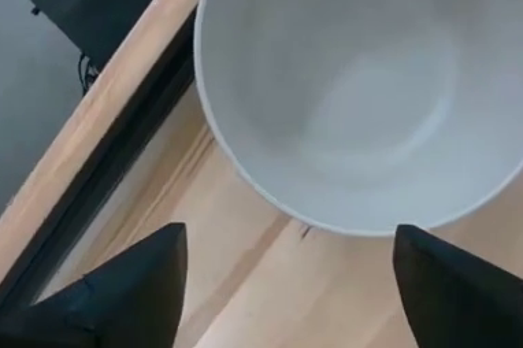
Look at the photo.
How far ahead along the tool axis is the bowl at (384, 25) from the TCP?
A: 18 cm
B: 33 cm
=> A
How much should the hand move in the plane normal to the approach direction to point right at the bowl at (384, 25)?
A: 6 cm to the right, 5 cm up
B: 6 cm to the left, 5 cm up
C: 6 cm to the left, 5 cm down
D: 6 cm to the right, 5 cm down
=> A
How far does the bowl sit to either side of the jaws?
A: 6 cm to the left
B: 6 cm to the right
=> B
